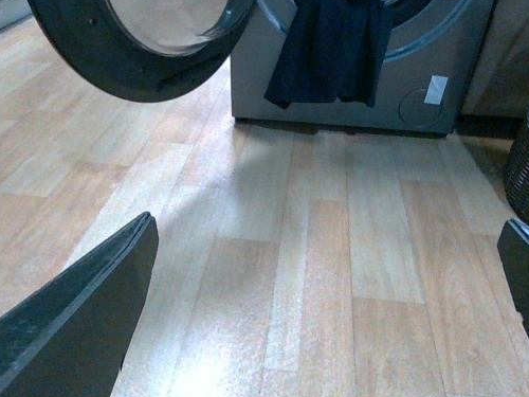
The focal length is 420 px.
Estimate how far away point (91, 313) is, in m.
0.074
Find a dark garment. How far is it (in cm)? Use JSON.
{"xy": [333, 51], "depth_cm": 93.8}
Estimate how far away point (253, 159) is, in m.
1.063
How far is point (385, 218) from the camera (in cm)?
91.6
